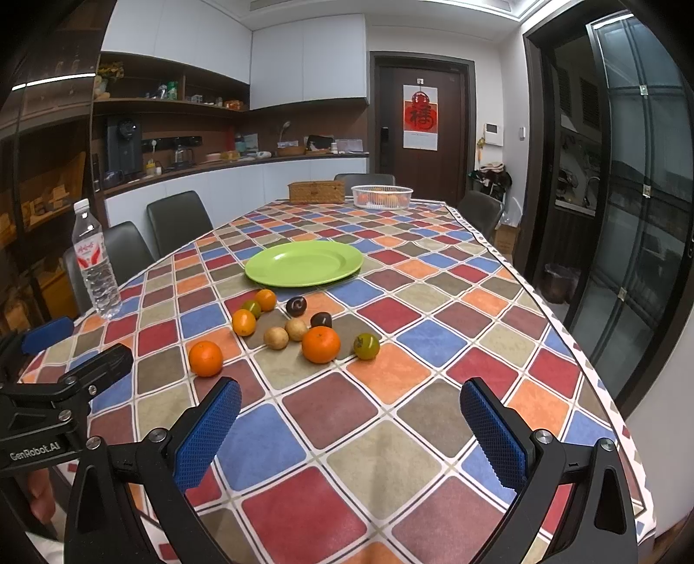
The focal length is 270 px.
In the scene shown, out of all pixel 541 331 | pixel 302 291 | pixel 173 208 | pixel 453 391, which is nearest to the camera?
pixel 453 391

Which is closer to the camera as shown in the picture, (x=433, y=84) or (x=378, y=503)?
(x=378, y=503)

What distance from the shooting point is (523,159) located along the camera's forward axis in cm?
155.7

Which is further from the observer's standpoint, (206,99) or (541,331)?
(206,99)

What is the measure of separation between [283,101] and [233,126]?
2.171 feet

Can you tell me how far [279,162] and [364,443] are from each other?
2.312 meters

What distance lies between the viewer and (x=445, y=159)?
2.233 m

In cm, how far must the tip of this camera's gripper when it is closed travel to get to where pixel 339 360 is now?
15.9

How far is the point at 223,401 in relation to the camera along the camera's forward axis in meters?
0.091

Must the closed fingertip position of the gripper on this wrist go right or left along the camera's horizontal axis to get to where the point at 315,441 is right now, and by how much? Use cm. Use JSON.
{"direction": "left", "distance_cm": 3.0}

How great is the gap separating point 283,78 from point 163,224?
1648 millimetres

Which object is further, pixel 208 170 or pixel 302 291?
pixel 208 170

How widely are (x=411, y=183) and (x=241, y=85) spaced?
1858 mm

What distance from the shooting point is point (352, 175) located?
146.8 cm

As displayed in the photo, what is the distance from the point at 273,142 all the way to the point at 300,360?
253.5 centimetres

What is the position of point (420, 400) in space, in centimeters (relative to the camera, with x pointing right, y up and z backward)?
(6.5, -9.5, -23.4)

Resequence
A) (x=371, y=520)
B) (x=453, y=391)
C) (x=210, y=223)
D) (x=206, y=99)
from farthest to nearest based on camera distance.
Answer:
(x=206, y=99)
(x=210, y=223)
(x=453, y=391)
(x=371, y=520)

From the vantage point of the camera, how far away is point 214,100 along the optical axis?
1600mm

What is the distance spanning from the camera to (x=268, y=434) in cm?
19.9

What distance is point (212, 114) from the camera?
1.626 m

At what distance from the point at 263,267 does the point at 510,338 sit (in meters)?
0.429

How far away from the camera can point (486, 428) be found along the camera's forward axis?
0.081 m

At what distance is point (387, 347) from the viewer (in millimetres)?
302

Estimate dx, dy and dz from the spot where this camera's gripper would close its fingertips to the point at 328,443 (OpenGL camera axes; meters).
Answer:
(-0.020, -0.081, -0.066)

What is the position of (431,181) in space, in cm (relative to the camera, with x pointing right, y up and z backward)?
(78.2, 115.0, -236.4)

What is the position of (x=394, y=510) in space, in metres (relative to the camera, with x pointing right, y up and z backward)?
(0.030, -0.148, -0.143)

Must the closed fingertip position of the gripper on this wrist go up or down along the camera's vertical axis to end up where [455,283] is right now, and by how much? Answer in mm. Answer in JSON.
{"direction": "up", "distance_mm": 63}
